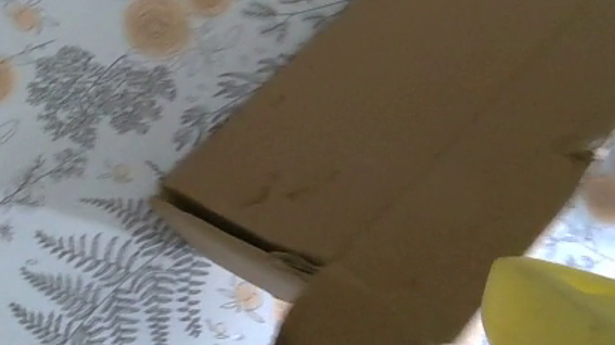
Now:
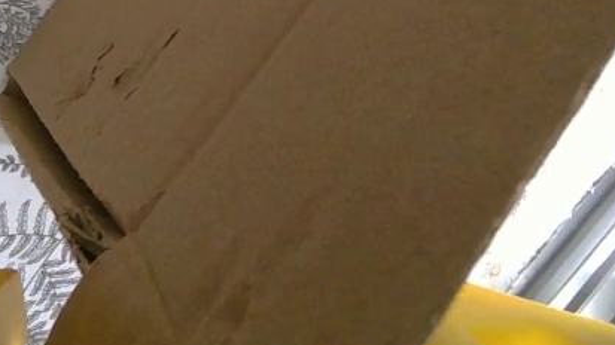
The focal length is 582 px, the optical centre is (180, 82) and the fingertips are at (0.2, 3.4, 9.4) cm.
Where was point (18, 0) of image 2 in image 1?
[143, 93]
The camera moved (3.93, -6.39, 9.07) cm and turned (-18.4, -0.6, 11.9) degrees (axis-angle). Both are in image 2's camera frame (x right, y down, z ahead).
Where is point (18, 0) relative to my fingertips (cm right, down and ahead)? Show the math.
Same point in image 1: (143, 93)
Lens distortion: small
With the camera's turn undone = (143, 93) rotated by (18.4, 0.6, -11.9) degrees = (131, -91)
Parallax in x = 131 - 18 = 113 px
Pixels from centre = 131 - 180 = -49 px
Depth = (focal length * move right - pixels from centre * move ahead) / parallax = (582 * 3.93 - (-49) * 9.07) / 113 = (2287.26 - (-444.43)) / 113 = 2731.69 / 113 = 24.2 cm
Right of the camera = (x - centre x) * depth / focal length = (18 - 180) * 24.2 / 582 = -6.7 cm
Down from the camera = (y - centre y) * depth / focal length = (0 - 82) * 24.2 / 582 = -3.4 cm
Offset = (right, down, depth) - fingertips = (-6.7, -3.4, 24.2) - (0.2, 3.4, 9.4) = (-6.9, -6.8, 14.8) cm
Between the fingers? no
